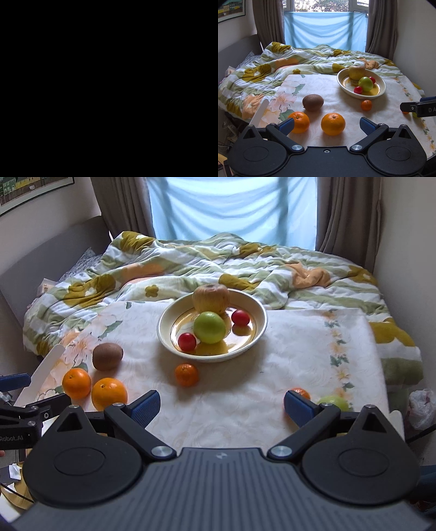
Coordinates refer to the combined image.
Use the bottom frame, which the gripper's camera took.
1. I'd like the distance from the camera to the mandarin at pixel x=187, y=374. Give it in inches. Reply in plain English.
The mandarin at pixel x=187, y=374 is at a depth of 11.3 inches.
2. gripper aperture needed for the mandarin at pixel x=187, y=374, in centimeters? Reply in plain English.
A grasp on the mandarin at pixel x=187, y=374 requires a jaw opening of about 3.5 centimeters.
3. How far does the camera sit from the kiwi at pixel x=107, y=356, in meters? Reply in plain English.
The kiwi at pixel x=107, y=356 is at a depth of 0.316 meters.
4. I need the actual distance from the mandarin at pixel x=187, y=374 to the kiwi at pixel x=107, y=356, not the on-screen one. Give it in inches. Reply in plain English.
The mandarin at pixel x=187, y=374 and the kiwi at pixel x=107, y=356 are 6.1 inches apart.
